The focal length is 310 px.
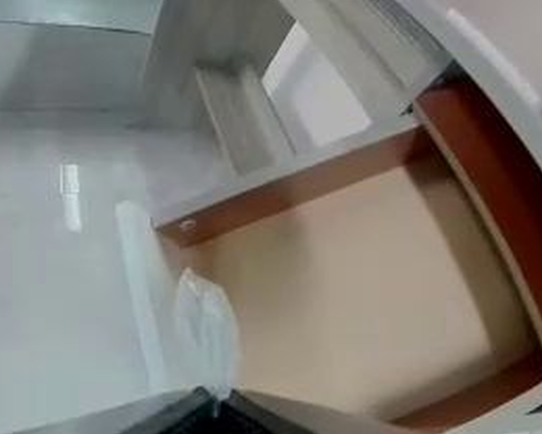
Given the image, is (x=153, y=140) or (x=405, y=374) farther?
(x=153, y=140)

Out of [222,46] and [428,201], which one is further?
[222,46]

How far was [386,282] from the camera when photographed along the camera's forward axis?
0.725 feet

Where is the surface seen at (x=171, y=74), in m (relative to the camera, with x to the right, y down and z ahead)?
(-0.258, -0.393, 0.789)

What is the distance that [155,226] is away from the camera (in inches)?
8.30

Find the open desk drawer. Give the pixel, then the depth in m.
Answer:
(363, 274), 0.226 m

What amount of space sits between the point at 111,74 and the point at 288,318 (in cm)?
88.9

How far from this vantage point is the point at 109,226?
70.8 centimetres

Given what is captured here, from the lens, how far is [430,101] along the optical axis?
193 mm

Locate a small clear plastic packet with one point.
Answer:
(199, 322)

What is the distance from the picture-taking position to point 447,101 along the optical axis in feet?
0.628

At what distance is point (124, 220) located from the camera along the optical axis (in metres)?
0.181

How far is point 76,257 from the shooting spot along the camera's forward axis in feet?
2.047

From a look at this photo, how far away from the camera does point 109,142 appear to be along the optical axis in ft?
2.763

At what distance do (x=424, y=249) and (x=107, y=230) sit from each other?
69.7cm

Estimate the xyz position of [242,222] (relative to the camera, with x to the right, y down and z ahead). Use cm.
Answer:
(-2.2, 0.4, 24.7)

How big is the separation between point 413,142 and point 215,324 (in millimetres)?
193

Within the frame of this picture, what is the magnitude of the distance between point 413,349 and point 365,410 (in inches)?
2.08

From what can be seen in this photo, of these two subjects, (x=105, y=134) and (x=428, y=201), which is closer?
(x=428, y=201)
